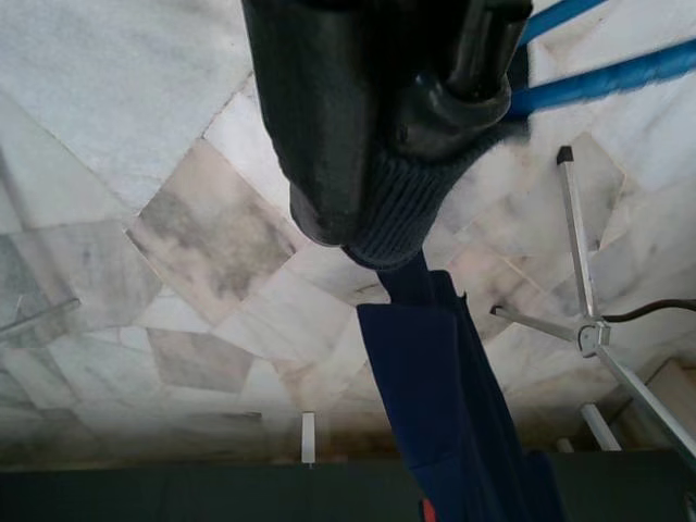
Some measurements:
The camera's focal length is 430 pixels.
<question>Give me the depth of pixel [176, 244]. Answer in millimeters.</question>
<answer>949</answer>
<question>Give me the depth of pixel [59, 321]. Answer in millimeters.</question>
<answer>1076</answer>
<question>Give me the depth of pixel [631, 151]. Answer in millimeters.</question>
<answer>885</answer>
